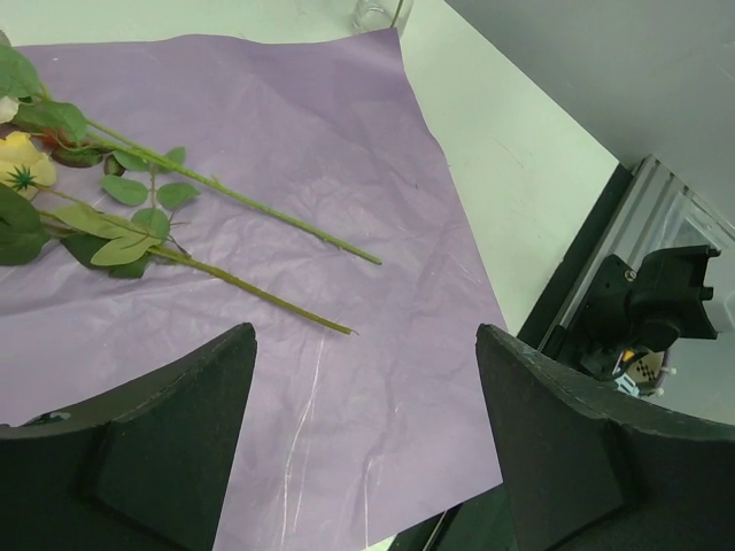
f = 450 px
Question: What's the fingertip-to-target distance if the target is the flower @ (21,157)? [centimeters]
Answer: 36.7 centimeters

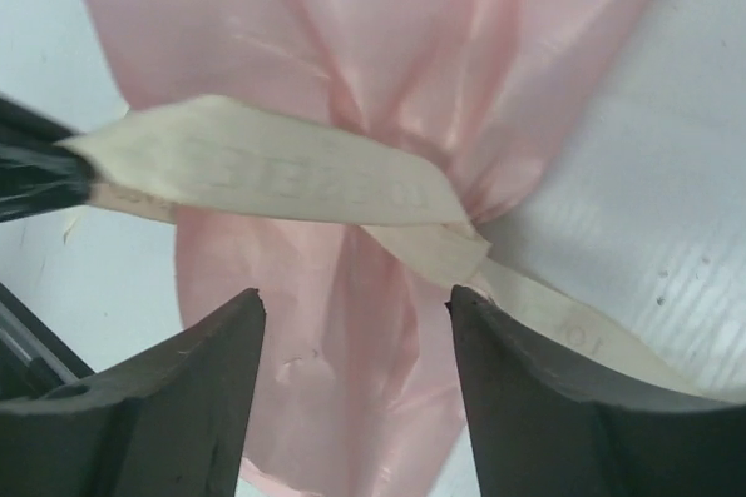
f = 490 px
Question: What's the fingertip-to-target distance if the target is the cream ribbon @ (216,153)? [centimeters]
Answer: 6.4 centimeters

